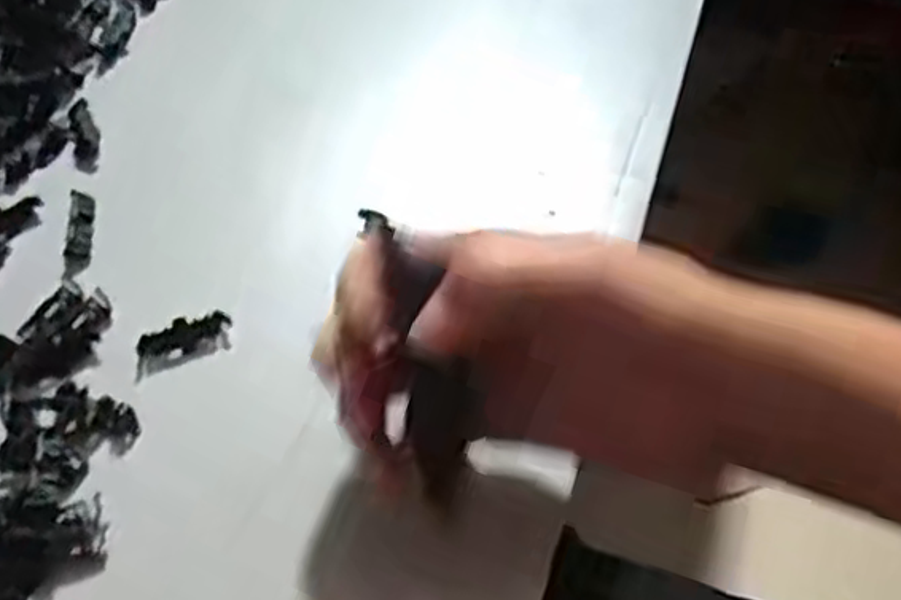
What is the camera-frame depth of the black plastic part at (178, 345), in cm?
35.8
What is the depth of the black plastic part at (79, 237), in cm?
39.2
